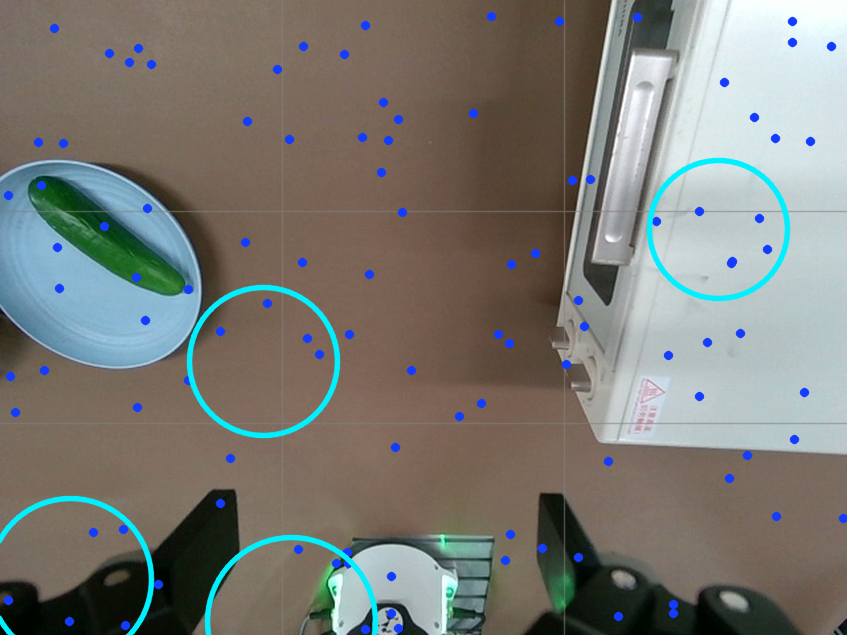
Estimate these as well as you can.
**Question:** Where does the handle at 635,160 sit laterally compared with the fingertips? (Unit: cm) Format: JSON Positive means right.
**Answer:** {"right_cm": 14}

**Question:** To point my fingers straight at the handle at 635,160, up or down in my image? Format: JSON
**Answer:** {"value": "up"}

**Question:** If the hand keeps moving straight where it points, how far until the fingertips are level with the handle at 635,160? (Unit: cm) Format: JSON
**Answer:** {"value_cm": 19}

